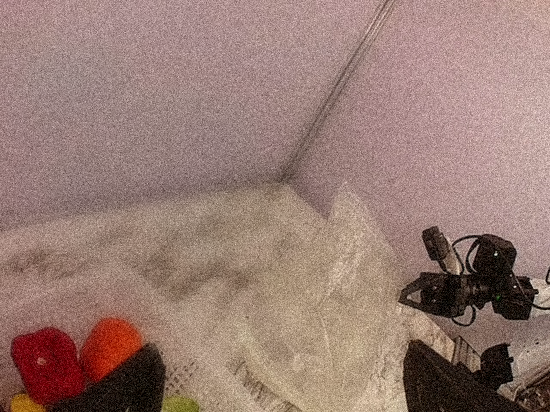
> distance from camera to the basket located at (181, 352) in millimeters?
252
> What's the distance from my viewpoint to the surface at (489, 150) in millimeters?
572
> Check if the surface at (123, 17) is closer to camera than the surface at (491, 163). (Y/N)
Y.
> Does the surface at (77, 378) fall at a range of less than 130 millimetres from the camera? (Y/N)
N.
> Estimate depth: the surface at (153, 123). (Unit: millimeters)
455
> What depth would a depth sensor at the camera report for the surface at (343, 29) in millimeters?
624
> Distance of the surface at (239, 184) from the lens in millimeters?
783
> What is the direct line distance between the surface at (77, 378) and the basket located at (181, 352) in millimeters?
109
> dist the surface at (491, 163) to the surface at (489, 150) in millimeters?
32
